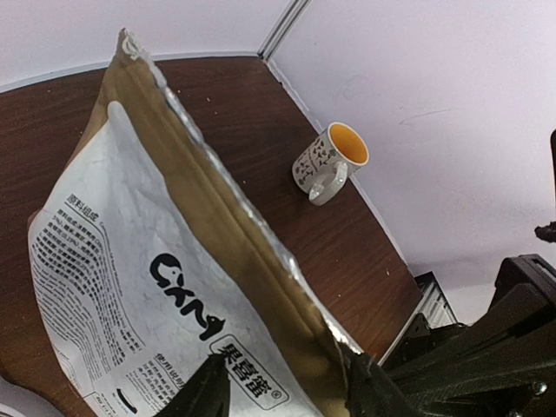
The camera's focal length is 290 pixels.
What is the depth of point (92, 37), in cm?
36.9
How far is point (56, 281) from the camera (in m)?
0.13
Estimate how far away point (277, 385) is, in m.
0.11
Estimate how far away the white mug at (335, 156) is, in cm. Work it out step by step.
True size ≈ 13.9 cm
Edge pixels: (302, 189), (357, 135)
Apparent size = √((357 - 302)² + (189 - 135)²) = 77 px
Distance = focal length · true size / apparent size = 290 · 13.9 / 77 = 52.4 cm
